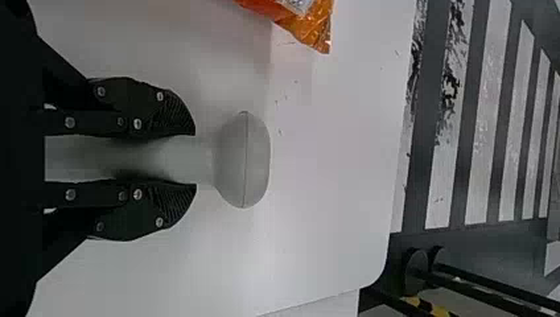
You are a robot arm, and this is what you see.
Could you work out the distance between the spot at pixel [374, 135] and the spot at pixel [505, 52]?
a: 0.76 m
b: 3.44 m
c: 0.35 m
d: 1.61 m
b: 3.44 m
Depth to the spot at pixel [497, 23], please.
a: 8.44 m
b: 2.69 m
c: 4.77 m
b: 2.69 m
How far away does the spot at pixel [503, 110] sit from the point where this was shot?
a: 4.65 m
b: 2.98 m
b: 2.98 m
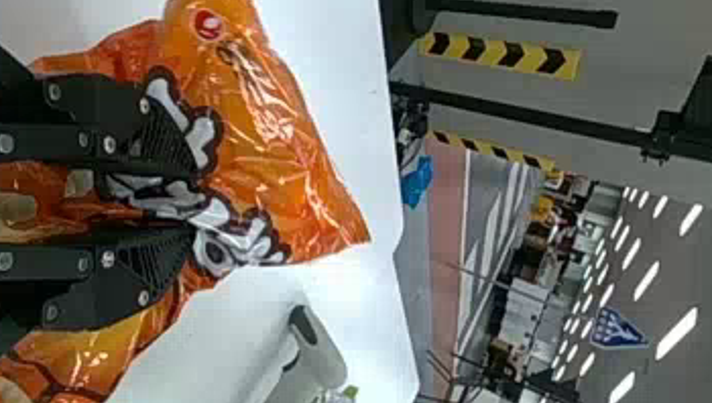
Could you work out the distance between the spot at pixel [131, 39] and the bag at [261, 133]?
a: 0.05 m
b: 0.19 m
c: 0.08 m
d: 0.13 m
c: 0.08 m
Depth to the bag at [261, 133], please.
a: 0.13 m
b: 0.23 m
b: 0.23 m
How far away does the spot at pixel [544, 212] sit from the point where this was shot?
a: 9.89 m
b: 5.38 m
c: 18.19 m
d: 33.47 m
a: 9.89 m
